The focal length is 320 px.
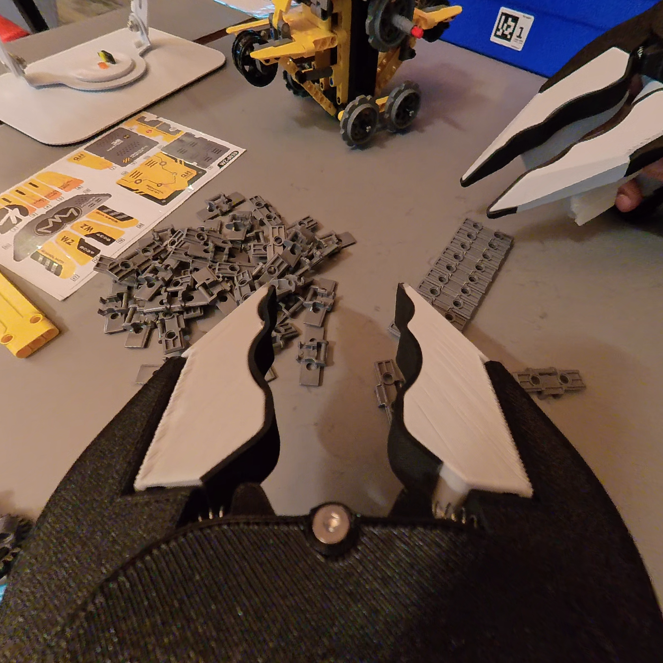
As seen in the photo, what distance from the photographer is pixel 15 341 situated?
0.599 feet

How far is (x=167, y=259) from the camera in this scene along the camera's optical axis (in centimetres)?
21.1

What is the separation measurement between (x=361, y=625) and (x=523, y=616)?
0.072 ft

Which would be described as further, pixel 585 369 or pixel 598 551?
pixel 585 369

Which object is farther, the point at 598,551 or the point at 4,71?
the point at 4,71

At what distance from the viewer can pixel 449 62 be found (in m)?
0.375

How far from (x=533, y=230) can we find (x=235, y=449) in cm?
26.7

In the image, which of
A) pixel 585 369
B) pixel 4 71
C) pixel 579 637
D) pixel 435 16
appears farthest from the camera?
pixel 4 71

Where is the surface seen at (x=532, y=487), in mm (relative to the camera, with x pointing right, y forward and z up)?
(39, 62, -30)

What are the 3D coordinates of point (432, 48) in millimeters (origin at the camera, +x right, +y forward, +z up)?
(128, 392, 361)

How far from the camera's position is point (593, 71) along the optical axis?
0.579ft

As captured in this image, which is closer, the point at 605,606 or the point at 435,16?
the point at 605,606

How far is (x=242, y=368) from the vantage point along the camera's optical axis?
0.090 m

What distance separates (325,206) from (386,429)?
17.7 cm

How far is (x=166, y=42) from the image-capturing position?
0.378 metres

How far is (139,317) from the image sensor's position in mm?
194

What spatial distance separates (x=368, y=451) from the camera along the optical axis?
6.47 inches

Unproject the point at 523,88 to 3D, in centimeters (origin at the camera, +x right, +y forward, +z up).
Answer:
(21.6, 34.7, 27.5)

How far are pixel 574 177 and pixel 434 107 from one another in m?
0.222

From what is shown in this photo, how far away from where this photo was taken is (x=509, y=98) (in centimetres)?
33.5

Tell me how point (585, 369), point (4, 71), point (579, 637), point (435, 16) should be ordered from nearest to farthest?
point (579, 637)
point (585, 369)
point (435, 16)
point (4, 71)

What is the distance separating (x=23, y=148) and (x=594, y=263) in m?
0.480

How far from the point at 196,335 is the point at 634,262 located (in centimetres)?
30.8
